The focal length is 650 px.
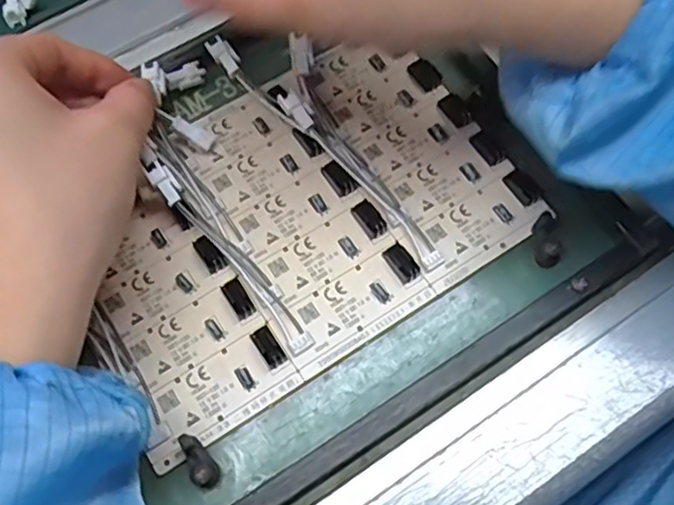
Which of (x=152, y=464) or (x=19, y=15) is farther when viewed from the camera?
(x=19, y=15)

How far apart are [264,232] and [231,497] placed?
10.8cm

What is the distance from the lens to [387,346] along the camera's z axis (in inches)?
10.36

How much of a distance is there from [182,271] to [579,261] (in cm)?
16.8

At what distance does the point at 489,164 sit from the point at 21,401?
8.42 inches

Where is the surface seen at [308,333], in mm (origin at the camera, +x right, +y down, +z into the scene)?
(-12, 33, 264)

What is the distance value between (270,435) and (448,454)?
0.223 ft

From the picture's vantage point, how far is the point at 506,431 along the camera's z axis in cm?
24.1

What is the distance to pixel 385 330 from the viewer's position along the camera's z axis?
265 millimetres

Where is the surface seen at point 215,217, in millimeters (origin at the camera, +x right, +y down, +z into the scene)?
(-53, -15, 280)

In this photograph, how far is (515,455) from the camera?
237 millimetres

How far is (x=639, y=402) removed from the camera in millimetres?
243

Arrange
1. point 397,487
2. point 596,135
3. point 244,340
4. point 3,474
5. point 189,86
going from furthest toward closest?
point 189,86, point 244,340, point 397,487, point 596,135, point 3,474

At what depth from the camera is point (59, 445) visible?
0.517ft

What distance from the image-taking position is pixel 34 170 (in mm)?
195

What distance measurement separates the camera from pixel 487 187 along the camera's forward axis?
0.289 m

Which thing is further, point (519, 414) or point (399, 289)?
point (399, 289)

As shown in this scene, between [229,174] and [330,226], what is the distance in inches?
2.05

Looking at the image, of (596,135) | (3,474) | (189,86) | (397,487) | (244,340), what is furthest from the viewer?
(189,86)

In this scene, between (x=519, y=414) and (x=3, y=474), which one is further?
(x=519, y=414)

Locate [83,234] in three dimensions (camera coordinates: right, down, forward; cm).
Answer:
(-7.8, -0.5, 19.8)

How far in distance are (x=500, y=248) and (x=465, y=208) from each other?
0.078 feet

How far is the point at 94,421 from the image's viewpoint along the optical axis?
0.170 meters
